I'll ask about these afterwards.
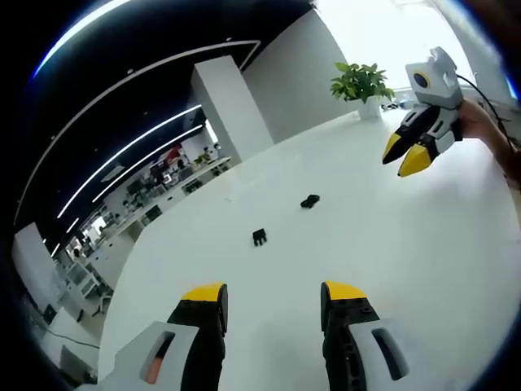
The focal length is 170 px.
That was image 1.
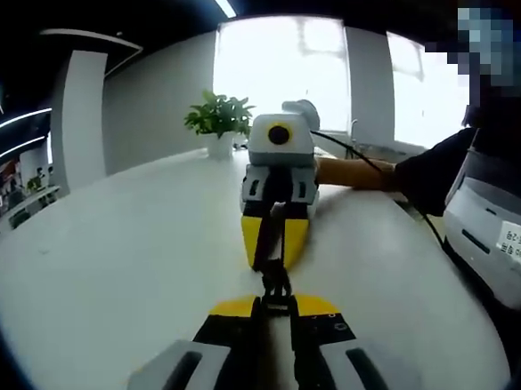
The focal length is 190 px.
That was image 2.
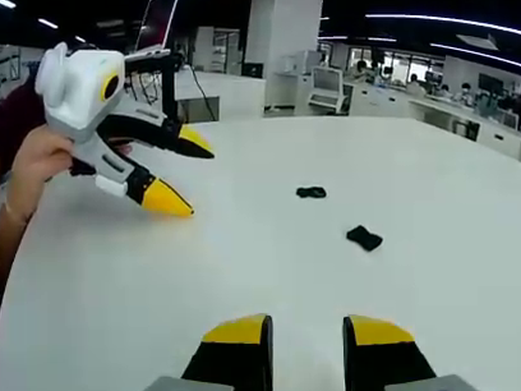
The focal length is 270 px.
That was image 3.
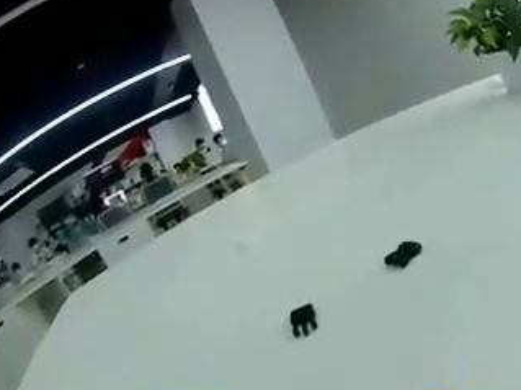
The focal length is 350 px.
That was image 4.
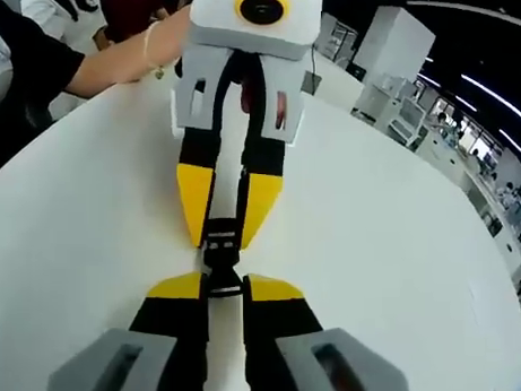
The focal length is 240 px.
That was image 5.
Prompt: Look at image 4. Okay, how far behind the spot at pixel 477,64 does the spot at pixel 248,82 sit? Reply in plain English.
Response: 71.2 centimetres behind.

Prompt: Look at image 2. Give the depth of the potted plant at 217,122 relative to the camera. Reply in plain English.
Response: Depth: 85.2 centimetres.

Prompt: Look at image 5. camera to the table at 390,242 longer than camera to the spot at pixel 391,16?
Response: No

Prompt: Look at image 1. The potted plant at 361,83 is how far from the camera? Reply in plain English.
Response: I'd estimate 65.3 centimetres.

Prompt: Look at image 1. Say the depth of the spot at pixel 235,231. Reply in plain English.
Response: Depth: 27.2 centimetres.

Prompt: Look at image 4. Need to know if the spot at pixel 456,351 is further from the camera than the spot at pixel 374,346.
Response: No

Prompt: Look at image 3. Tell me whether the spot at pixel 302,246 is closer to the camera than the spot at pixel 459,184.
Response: Yes

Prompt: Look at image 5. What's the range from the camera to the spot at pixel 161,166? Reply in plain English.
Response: Looks like 18.0 centimetres.

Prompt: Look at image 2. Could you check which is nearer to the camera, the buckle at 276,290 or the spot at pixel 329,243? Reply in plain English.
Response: Closer: the buckle at 276,290

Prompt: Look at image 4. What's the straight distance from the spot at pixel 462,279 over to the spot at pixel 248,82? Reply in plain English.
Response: Looks like 262.3 centimetres.

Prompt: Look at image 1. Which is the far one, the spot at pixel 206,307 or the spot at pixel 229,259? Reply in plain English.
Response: The spot at pixel 229,259 is the farther one.

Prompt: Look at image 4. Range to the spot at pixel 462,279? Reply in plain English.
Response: Roughly 18.0 centimetres.

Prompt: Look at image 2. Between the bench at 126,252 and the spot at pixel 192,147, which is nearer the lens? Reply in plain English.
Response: The bench at 126,252 is nearer the lens.

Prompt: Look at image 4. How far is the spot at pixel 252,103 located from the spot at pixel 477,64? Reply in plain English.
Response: About 166.7 centimetres apart.

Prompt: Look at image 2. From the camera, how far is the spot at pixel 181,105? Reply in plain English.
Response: Maybe 231.3 centimetres.

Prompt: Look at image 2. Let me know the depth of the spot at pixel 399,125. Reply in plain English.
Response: 191.4 centimetres.

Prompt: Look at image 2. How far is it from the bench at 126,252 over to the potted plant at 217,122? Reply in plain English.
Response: Straight line: 80.0 centimetres.

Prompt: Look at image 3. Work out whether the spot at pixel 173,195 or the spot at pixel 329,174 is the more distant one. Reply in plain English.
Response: That's the spot at pixel 329,174.

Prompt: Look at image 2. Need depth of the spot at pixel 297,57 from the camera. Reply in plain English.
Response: Looks like 198.7 centimetres.

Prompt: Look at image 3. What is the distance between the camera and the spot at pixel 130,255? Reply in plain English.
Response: 21.6 centimetres, roughly.

